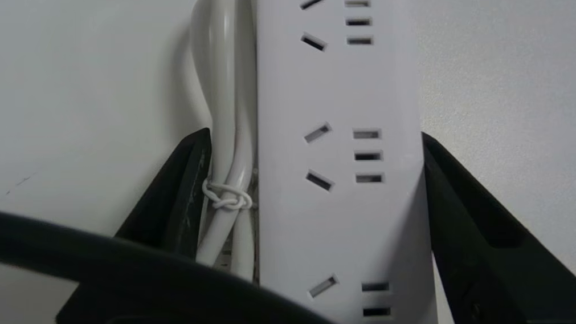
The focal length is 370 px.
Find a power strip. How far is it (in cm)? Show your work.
Pixel: (343, 224)
Endpoints: (258, 146), (420, 140)
Size in pixels = √((420 - 258)² + (146 - 140)²) = 162 px
True size ≈ 4.6 cm
Distance from the camera = focal length × true size / size in pixels = 370 × 4.6 / 162 = 10.5 cm
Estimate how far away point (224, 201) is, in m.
0.105
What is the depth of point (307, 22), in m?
0.111
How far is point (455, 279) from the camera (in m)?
0.087
